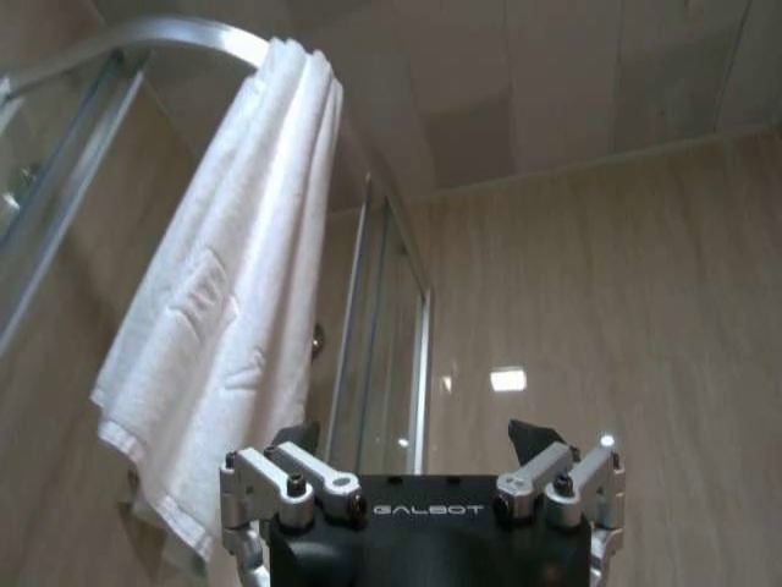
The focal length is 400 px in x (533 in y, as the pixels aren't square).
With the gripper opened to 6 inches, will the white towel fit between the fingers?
Nope.

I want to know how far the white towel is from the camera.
19.2 inches.

